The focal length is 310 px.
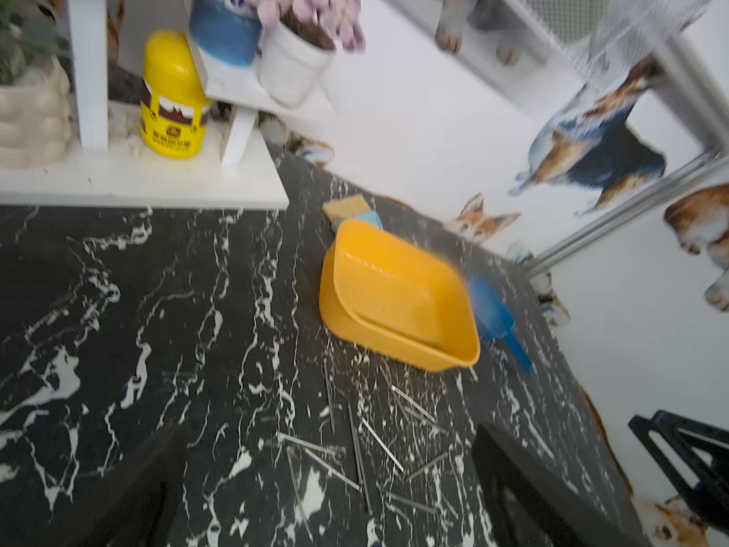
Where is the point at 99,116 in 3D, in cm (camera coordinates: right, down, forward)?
(-27.4, -15.2, 28.3)

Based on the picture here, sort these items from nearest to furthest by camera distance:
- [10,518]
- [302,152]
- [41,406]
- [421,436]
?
[10,518] < [41,406] < [421,436] < [302,152]

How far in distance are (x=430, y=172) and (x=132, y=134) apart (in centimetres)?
52.0

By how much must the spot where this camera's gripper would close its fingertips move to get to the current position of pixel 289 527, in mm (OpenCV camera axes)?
(-56, 158, 169)

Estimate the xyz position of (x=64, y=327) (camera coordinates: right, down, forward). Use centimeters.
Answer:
(-25.5, 4.3, 23.3)

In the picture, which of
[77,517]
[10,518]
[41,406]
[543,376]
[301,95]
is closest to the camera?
[77,517]

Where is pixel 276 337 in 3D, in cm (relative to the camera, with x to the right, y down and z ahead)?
(-10.3, 6.9, 34.7)

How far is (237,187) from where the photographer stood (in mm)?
405

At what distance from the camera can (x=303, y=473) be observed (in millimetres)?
293

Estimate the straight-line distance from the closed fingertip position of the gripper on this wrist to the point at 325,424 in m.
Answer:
0.258

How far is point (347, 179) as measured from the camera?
633mm

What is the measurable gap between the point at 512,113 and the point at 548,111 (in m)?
0.066

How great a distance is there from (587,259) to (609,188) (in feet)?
0.537

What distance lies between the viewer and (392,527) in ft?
1.049

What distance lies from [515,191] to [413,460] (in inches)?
22.79

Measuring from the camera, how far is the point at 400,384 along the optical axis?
42.1 centimetres

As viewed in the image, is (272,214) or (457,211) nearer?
(272,214)

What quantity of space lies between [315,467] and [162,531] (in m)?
0.250

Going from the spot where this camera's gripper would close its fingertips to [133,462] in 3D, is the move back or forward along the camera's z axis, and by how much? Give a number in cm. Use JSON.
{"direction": "back", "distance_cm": 2.5}

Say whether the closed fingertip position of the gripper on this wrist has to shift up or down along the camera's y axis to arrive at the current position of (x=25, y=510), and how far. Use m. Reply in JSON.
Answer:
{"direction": "down", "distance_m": 0.097}

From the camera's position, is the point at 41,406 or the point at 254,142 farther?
the point at 254,142

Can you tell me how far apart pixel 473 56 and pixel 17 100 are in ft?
1.871

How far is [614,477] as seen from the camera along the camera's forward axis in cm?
60.3

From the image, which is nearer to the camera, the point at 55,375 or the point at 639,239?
the point at 55,375

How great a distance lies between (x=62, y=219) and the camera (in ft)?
0.889

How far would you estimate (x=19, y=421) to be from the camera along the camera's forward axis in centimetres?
19.4

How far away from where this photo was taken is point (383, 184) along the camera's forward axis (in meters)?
0.652
